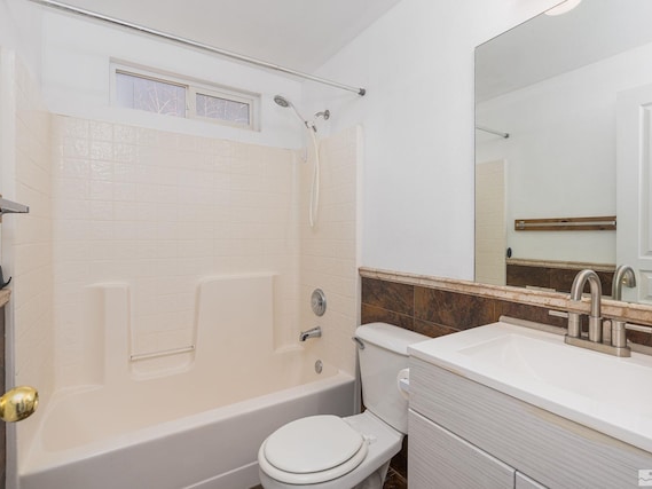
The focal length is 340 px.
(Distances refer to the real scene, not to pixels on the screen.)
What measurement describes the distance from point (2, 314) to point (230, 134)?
1.55 meters

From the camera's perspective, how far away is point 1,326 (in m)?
1.21

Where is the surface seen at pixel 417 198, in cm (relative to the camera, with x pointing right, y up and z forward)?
(44, 22, 158)

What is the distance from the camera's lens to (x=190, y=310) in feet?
7.19

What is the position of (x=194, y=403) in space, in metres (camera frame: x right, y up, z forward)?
(-0.79, -0.96, 2.09)

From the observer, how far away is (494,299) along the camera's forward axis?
4.18 ft

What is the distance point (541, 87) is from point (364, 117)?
929 millimetres

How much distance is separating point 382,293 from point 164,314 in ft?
4.40

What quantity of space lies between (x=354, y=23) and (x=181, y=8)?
2.97 ft

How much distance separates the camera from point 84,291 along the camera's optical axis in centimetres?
192

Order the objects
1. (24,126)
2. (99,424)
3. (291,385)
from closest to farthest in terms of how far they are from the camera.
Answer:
(24,126) → (99,424) → (291,385)

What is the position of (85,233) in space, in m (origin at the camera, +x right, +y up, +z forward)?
(-1.31, 0.06, 1.92)

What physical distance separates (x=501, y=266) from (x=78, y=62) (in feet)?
7.78

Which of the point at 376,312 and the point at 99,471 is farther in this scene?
the point at 376,312

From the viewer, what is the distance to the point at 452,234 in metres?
1.43

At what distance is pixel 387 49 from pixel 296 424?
6.03 feet

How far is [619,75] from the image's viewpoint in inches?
39.0

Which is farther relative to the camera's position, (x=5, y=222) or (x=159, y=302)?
(x=159, y=302)

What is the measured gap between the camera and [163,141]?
2100 millimetres

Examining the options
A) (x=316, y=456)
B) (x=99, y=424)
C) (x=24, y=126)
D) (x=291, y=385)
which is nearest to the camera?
(x=316, y=456)

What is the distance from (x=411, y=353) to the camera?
1.02 m

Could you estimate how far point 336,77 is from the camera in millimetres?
2190

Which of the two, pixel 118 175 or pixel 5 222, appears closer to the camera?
pixel 5 222
